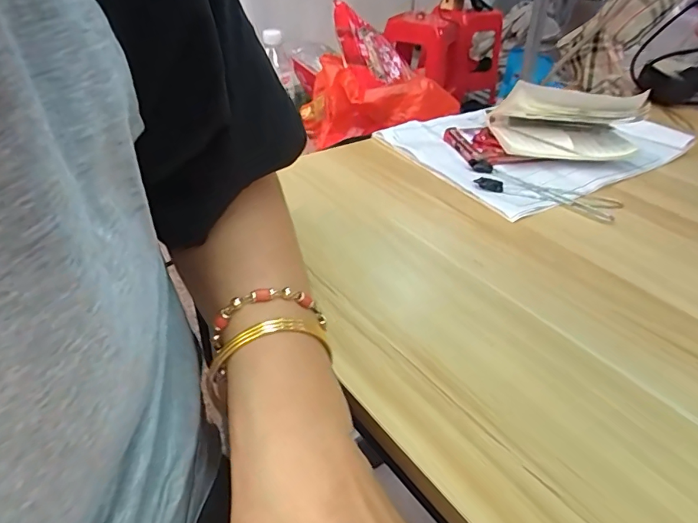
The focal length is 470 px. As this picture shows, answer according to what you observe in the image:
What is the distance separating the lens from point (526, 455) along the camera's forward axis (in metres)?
0.23

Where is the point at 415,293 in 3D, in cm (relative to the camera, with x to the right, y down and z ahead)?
(4.5, 2.2, 32.1)

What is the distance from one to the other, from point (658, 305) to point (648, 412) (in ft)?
0.33

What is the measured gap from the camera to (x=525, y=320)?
0.31 metres

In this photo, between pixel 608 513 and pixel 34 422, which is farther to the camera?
pixel 608 513

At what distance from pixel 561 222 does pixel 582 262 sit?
0.06 metres

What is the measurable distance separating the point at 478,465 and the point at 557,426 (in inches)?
1.97

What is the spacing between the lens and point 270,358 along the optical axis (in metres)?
0.20

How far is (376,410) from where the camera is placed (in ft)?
0.80

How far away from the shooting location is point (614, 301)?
0.33 m

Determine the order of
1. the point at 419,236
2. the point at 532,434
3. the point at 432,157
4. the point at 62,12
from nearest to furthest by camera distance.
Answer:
1. the point at 62,12
2. the point at 532,434
3. the point at 419,236
4. the point at 432,157

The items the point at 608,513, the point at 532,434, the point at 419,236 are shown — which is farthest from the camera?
the point at 419,236

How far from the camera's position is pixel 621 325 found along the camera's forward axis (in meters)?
0.31

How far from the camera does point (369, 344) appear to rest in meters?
0.28

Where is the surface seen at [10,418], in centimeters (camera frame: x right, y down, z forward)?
(-8.5, 4.0, 11.7)

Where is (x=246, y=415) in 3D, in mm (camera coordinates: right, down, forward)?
(-40, 61, 183)

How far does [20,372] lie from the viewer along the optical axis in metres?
0.12

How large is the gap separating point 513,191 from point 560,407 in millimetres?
237

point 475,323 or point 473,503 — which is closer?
point 473,503

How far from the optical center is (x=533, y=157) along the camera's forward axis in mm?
486

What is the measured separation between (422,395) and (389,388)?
0.059 ft

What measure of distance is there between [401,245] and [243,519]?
0.767ft

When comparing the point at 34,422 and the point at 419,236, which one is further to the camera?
the point at 419,236
